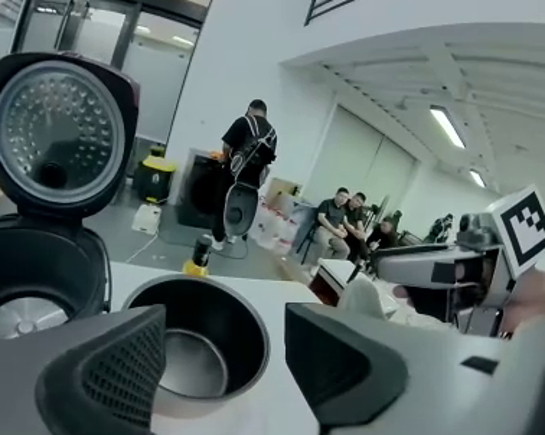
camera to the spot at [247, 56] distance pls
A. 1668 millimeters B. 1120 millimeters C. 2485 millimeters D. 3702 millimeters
C
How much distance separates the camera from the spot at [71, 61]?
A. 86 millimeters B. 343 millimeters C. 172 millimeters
C
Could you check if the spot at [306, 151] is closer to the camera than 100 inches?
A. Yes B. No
B
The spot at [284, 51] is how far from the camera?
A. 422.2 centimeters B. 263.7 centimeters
B
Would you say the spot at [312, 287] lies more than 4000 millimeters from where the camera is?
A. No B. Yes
A
